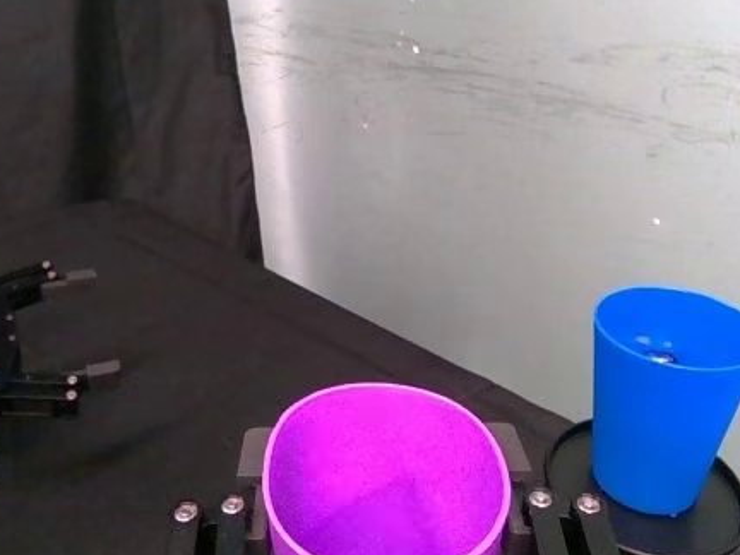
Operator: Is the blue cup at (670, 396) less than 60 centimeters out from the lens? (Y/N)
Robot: Y
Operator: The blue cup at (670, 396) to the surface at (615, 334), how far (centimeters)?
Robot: 4.9
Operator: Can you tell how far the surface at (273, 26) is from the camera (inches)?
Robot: 38.8
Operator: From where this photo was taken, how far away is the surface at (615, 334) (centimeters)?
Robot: 30.8
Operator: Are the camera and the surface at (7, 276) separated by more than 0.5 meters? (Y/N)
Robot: N
